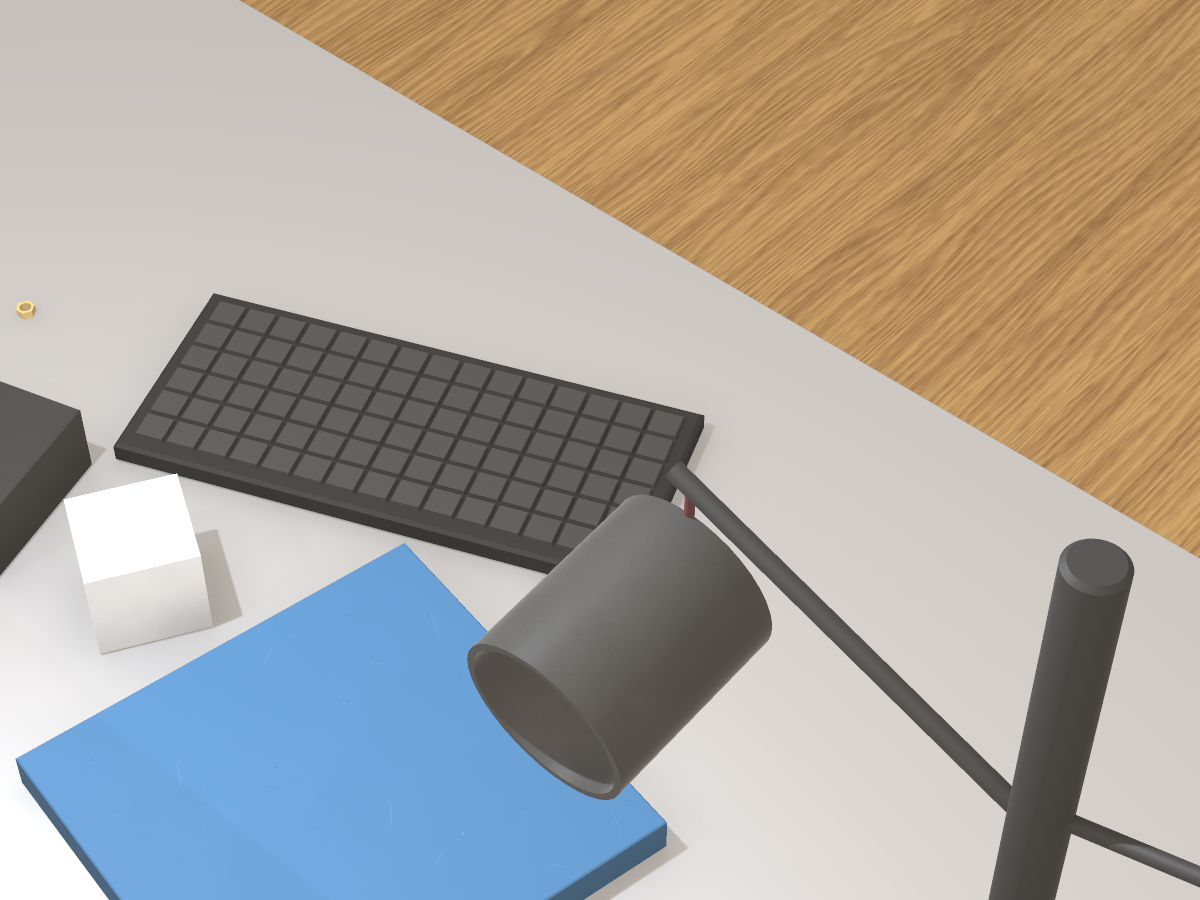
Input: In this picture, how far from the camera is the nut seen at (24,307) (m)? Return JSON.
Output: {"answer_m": 1.48}
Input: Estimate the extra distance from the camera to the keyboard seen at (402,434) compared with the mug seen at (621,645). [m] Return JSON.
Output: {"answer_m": 0.53}
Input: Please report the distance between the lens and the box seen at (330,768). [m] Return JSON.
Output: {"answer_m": 1.23}
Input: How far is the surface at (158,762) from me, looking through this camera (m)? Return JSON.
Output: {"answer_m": 1.24}
